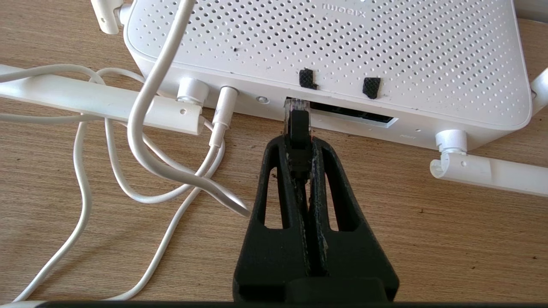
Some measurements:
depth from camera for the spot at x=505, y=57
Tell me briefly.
Roughly 14.7cm from the viewpoint.
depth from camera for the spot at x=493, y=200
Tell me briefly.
I'd estimate 15.9cm.
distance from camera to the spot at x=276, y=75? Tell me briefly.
About 13.4cm.
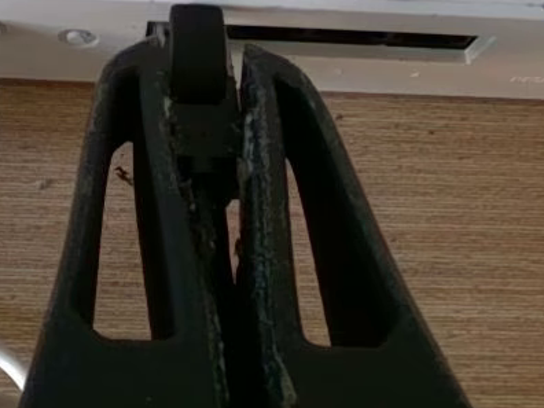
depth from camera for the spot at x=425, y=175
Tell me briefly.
Roughly 17.9cm from the viewpoint.
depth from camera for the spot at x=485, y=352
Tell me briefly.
I'd estimate 17.4cm.
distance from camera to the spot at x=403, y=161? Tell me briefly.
About 17.9cm.
